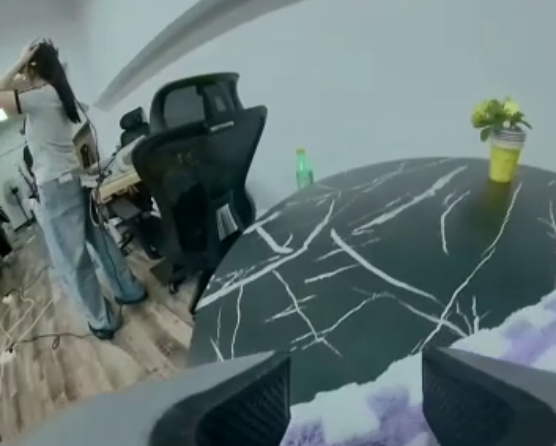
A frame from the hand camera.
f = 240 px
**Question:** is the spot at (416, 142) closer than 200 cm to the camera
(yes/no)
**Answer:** yes

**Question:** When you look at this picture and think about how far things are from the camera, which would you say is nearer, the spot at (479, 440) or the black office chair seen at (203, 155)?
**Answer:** spot at (479, 440)

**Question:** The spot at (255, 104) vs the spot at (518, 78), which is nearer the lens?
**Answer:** spot at (518, 78)

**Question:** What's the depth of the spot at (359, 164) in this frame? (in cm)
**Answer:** 97.8

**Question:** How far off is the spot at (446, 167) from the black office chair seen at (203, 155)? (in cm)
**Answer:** 72.3

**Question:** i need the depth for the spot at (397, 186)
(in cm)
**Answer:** 41.1

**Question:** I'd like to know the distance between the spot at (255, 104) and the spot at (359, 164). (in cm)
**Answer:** 60.2

